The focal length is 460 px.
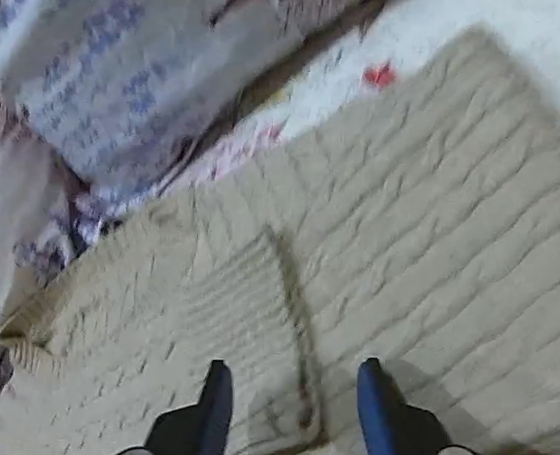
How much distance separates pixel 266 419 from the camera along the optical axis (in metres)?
0.141

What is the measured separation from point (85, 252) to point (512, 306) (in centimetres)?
26.1

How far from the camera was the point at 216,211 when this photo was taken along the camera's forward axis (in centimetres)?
21.8

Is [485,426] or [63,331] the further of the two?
[63,331]

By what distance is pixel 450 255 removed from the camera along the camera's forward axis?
123 mm

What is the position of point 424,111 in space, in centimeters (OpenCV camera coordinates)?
(4.9, -4.0, 14.8)

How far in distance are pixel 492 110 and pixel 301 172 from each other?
0.084m

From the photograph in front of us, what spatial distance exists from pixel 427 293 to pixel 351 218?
4.2 cm

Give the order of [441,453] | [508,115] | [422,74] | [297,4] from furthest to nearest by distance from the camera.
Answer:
1. [297,4]
2. [422,74]
3. [508,115]
4. [441,453]

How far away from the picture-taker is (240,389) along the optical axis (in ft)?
0.508

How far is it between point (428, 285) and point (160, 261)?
15.4cm

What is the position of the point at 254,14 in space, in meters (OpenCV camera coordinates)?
(-0.013, -0.107, 0.215)

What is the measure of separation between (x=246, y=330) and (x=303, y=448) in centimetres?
5.2

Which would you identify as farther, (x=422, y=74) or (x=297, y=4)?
(x=297, y=4)

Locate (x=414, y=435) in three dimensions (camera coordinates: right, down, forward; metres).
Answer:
(0.027, 0.041, 0.082)

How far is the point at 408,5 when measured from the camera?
0.209 metres

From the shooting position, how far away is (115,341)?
0.767 ft

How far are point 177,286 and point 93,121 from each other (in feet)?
0.372

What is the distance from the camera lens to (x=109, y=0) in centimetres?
20.0

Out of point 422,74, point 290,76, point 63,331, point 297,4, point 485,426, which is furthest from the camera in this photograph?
point 63,331

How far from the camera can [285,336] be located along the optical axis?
0.153 meters

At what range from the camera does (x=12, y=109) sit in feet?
0.841
